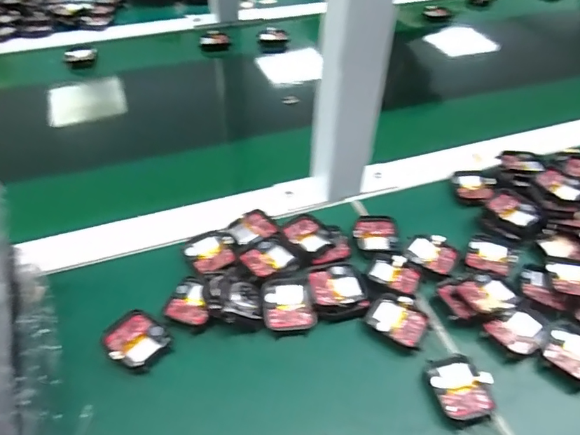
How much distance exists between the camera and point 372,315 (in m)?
0.355

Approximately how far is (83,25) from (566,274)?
2.357 feet

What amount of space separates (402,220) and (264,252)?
0.450ft

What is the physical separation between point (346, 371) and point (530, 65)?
180.7 cm

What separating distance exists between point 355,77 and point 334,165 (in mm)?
88

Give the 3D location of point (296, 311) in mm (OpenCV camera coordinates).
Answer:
(5, 72, 358)

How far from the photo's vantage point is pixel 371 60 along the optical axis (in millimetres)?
353

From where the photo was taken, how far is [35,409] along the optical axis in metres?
0.288

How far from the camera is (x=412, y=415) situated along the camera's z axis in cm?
31.3

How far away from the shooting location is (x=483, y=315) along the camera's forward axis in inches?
13.57

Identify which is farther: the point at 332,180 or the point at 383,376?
the point at 332,180

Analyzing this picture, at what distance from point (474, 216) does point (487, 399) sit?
182mm

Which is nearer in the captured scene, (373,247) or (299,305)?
(299,305)

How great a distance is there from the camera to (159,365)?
0.331m

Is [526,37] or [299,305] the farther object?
[526,37]

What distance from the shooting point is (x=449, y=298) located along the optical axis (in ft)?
1.200

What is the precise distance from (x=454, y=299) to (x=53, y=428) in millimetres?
294

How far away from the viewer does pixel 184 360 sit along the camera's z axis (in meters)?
0.338

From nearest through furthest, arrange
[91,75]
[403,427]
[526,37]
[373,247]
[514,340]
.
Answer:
[403,427], [514,340], [373,247], [91,75], [526,37]

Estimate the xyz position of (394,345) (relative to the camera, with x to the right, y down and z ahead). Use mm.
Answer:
(77, 94, 342)

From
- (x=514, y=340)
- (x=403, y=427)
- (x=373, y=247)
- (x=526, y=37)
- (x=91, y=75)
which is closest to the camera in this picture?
(x=403, y=427)

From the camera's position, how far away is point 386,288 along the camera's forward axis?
366 millimetres

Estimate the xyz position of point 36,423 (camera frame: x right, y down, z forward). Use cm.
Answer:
(-15.5, 12.6, 28.3)
